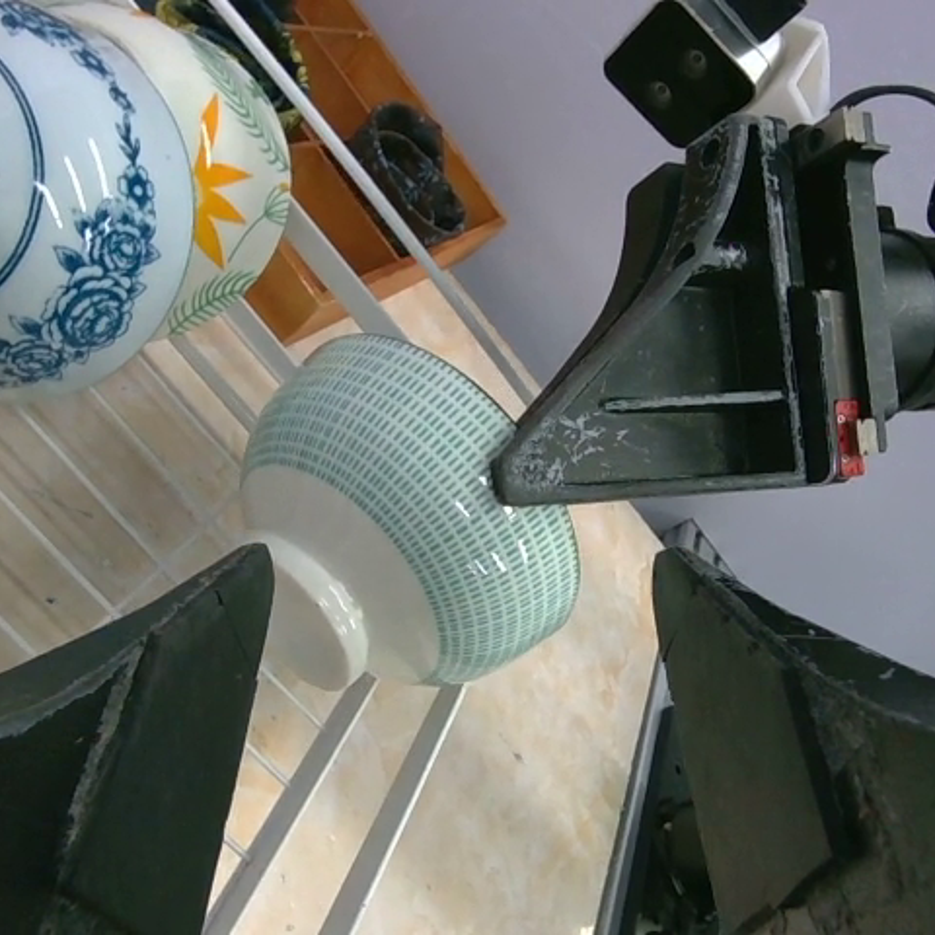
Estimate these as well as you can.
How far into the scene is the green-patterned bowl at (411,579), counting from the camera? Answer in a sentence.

I'd say 18.7 centimetres.

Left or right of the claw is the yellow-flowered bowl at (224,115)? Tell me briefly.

Left.

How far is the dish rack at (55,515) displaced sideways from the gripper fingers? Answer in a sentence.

It comes to 15.6 centimetres to the left.

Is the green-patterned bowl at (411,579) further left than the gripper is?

yep

